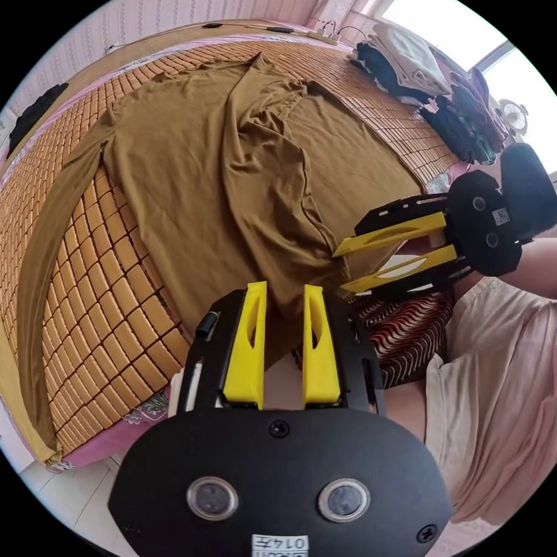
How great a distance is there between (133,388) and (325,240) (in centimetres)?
29.9

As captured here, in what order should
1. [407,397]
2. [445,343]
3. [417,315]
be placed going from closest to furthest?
[407,397] → [445,343] → [417,315]

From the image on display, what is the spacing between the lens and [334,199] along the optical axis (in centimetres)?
24.8

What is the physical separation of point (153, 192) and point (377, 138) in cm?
43.8

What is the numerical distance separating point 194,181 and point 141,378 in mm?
246

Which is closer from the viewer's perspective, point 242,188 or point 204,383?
point 204,383

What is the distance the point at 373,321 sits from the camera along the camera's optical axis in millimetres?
430

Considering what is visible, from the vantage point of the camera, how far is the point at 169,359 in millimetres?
172

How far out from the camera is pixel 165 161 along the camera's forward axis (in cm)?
20.3

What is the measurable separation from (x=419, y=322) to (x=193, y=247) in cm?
43.3

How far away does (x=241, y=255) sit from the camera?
207mm

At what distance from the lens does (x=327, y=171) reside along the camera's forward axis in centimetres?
25.5

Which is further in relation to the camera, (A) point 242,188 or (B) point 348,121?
(B) point 348,121

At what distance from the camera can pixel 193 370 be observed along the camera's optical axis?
0.067m

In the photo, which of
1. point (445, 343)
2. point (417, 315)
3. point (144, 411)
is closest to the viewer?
point (144, 411)

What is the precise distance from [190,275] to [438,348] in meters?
0.438

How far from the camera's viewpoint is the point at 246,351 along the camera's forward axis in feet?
0.246

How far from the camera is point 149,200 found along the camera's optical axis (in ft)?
0.632

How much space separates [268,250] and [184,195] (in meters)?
0.128

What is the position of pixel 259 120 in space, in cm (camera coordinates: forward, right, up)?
(24.1, -3.4, 25.9)

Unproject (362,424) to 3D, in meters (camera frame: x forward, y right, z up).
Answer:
(0.043, 0.026, -0.046)

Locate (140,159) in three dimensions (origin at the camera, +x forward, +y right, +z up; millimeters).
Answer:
(195, -203, 173)

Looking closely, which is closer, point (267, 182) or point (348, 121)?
point (267, 182)
